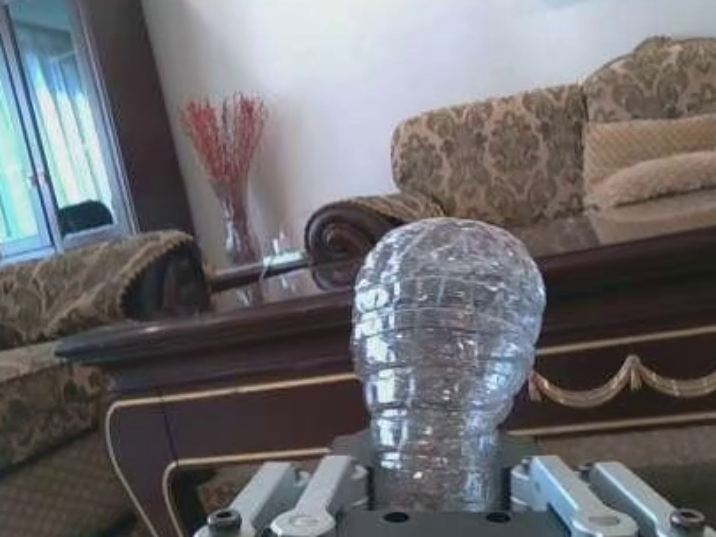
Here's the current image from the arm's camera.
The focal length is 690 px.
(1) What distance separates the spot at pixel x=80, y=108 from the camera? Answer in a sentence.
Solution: The distance between the lens and the spot at pixel x=80, y=108 is 3.189 meters.
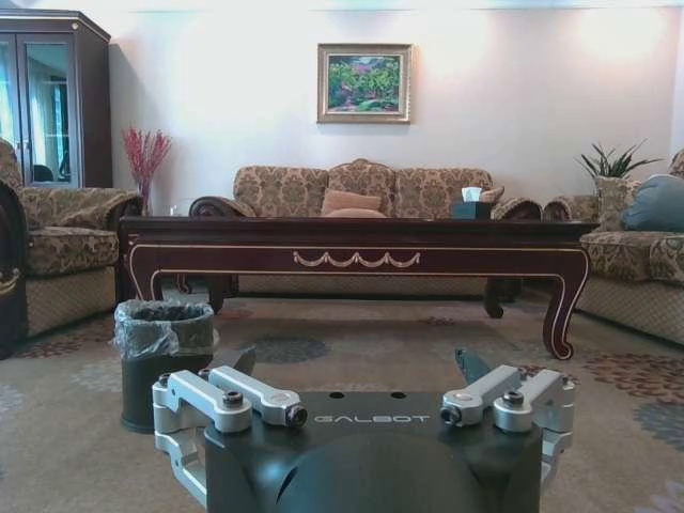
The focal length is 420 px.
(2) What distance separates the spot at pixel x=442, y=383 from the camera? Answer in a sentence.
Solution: The distance between the lens and the spot at pixel x=442, y=383 is 1.308 meters.
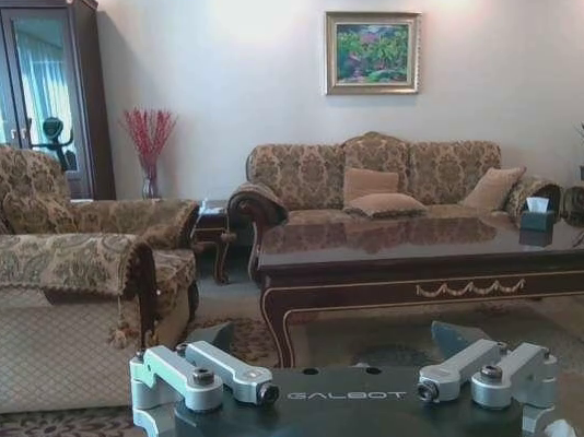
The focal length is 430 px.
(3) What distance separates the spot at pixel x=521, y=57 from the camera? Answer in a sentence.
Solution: The distance between the lens and the spot at pixel x=521, y=57 is 3.678 meters.
